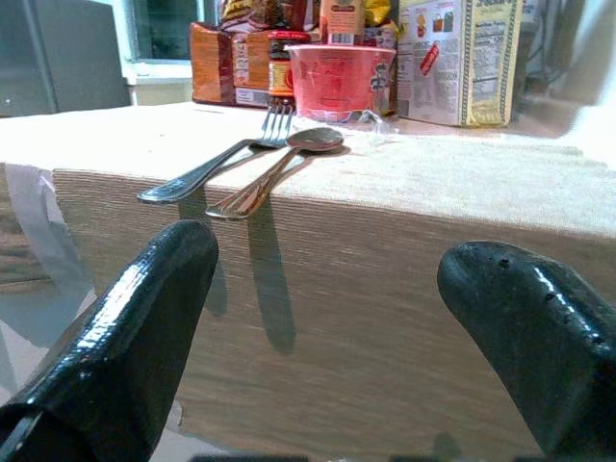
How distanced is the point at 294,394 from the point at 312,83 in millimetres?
352

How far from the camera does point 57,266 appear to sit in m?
0.269

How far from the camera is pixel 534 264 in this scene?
2.97 inches

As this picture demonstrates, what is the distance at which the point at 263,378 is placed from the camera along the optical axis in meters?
0.248

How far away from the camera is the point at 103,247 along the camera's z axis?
240 millimetres

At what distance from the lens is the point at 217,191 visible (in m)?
0.200

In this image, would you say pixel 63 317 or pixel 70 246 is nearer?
pixel 70 246

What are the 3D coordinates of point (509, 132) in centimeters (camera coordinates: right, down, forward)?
(22.9, -10.9, 45.0)

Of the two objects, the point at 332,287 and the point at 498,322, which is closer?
the point at 498,322

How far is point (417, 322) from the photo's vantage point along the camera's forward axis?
0.193 meters

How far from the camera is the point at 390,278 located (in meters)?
0.187

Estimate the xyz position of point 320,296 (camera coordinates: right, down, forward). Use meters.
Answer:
(0.005, 0.036, 0.205)

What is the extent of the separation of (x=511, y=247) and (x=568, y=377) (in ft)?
0.098

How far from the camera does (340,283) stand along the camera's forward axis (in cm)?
19.7

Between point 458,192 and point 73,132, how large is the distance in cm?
33.0

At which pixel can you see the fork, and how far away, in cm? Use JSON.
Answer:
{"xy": [217, 164], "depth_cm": 23.0}

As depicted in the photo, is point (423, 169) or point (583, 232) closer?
point (583, 232)

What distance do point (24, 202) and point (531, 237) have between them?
0.283 meters
